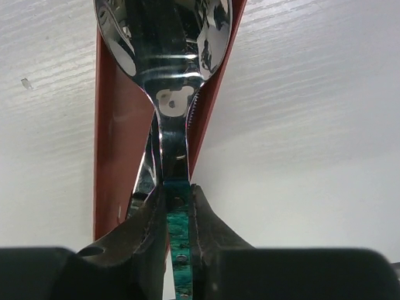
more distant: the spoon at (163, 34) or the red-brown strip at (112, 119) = red-brown strip
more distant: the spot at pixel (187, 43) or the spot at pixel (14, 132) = spot at pixel (14, 132)
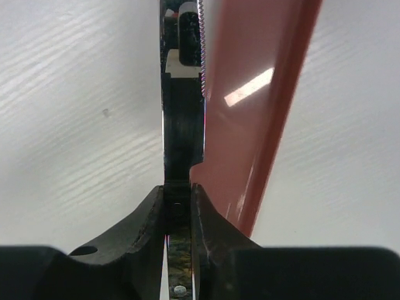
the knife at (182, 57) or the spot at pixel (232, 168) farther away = spot at pixel (232, 168)
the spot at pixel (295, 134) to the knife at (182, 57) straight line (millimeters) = 106
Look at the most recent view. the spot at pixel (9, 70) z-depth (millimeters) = 161
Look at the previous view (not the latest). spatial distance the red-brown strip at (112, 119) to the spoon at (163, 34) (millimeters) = 59
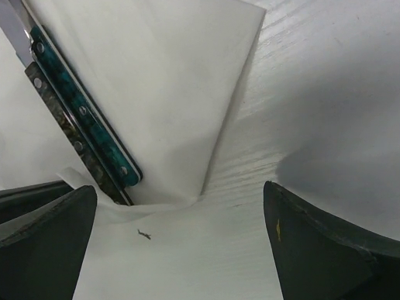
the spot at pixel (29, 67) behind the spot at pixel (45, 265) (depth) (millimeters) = 91
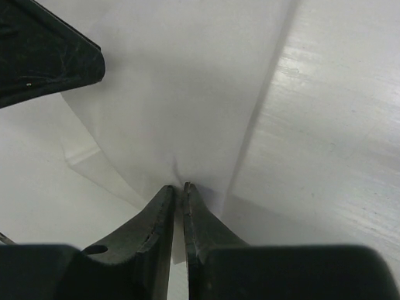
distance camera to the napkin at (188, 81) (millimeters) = 156
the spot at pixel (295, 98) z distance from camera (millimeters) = 138
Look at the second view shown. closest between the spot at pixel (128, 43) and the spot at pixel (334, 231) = spot at pixel (128, 43)
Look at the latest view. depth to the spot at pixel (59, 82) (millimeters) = 116
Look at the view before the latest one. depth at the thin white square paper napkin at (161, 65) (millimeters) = 164
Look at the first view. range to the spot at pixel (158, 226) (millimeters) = 94
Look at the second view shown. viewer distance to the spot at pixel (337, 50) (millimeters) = 173
